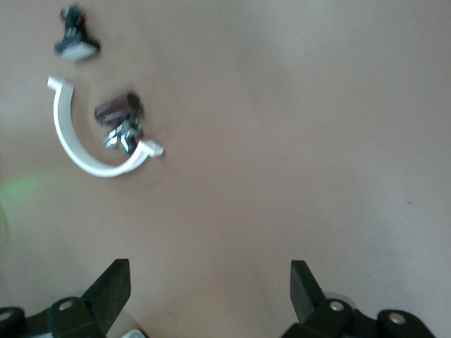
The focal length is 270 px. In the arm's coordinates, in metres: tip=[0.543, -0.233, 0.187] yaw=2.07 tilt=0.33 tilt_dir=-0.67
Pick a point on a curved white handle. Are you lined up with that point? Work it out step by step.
Curved white handle: pixel (148, 148)
Going straight down, the gripper lands at: (265, 189)
Offset right in the image ≈ -0.150 m
Offset up in the image ≈ 0.052 m
Image right, in the arm's axes = (cos(yaw), sin(yaw)) = (cos(2.07), sin(2.07)) = (-0.479, 0.878)
Image up, in the arm's axes = (-sin(yaw), cos(yaw)) = (-0.878, -0.479)
Move = offset right · image right + offset up · image up = -0.150 · (-0.479, 0.878) + 0.052 · (-0.878, -0.479) = (0.026, -0.157) m
New position = tip + move = (0.543, -0.233) + (0.026, -0.157) = (0.569, -0.390) m
Distance to move = √(0.026² + (-0.157)²) = 0.159 m
Lined up (within 0.02 m)? 0.159 ≥ 0.02, so no
